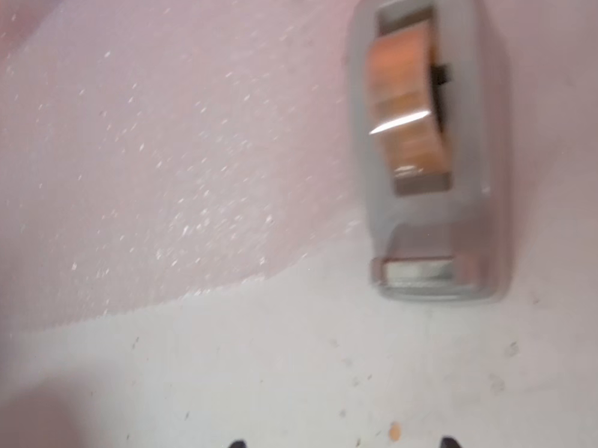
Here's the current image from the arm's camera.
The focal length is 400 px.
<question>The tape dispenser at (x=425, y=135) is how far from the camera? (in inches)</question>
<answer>Roughly 5.4 inches.</answer>
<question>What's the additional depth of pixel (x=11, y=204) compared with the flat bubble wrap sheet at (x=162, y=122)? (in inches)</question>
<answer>I'd say 3.7 inches.</answer>
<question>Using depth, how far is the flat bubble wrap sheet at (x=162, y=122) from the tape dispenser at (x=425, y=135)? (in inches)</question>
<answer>Just about 8.5 inches.</answer>
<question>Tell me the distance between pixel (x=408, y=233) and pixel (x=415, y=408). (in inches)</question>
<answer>Best guess: 3.1 inches.</answer>
